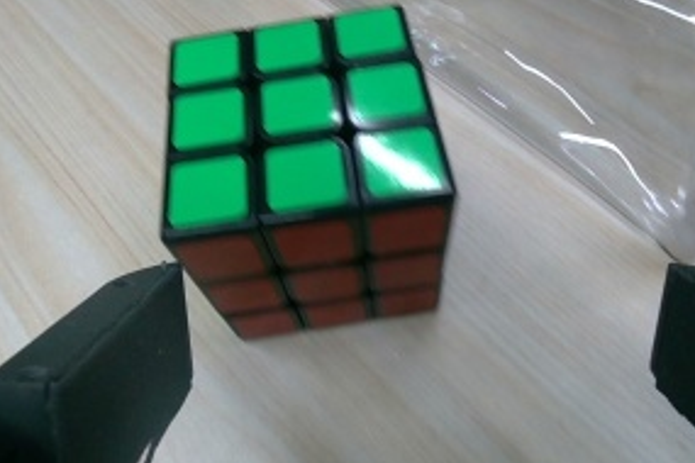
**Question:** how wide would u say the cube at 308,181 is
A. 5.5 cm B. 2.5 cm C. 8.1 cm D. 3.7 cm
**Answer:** A

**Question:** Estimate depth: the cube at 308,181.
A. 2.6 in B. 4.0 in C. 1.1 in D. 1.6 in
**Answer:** B

